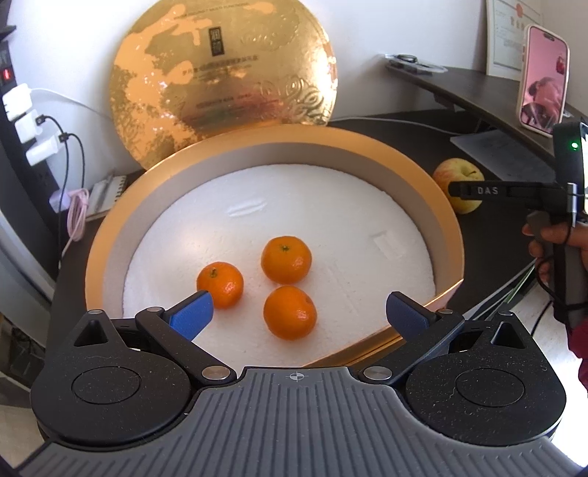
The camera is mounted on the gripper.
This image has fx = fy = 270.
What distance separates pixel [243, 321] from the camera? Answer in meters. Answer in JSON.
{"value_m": 0.236}

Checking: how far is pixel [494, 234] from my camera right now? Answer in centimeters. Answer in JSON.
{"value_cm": 31.1}

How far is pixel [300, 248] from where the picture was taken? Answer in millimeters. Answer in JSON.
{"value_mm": 249}

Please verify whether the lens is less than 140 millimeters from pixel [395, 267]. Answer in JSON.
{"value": false}

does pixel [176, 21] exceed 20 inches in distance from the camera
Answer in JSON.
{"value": false}

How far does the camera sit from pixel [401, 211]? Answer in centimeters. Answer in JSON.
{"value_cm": 32.5}

